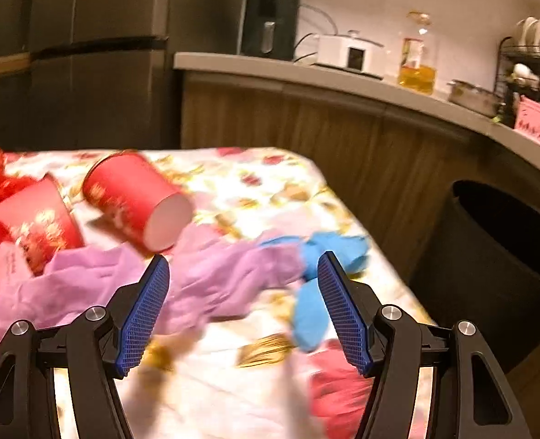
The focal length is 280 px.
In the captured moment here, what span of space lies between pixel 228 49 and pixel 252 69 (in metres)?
0.481

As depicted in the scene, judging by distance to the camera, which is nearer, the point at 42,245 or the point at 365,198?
the point at 42,245

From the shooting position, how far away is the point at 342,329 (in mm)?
89

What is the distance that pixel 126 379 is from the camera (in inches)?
4.69

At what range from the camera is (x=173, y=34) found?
2.147 ft

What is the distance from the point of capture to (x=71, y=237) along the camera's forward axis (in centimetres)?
15.7

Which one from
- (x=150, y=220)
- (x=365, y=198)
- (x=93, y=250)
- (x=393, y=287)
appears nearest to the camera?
(x=93, y=250)

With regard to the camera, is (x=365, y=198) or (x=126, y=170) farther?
(x=365, y=198)

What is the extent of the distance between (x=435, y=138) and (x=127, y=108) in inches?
35.78

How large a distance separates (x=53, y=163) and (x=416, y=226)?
3.117ft

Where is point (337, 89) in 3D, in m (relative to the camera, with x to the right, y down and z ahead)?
(0.187, -0.339, 0.671)

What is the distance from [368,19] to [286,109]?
28.94 inches

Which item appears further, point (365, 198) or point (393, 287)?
point (365, 198)

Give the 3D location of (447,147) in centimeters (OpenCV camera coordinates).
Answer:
(52.6, -19.2, 68.0)

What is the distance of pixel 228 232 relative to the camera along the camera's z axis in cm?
27.0

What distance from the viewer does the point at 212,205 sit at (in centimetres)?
31.0

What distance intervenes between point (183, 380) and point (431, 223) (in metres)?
0.891

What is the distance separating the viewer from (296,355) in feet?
0.530

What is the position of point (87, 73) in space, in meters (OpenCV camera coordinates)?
(-0.580, -0.457, 0.659)

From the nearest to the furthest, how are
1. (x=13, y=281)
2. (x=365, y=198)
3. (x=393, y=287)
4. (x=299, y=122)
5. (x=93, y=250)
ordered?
(x=13, y=281) → (x=93, y=250) → (x=393, y=287) → (x=299, y=122) → (x=365, y=198)

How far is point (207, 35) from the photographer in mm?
840

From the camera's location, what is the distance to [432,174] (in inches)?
28.75

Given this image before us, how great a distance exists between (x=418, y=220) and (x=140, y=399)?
892 mm
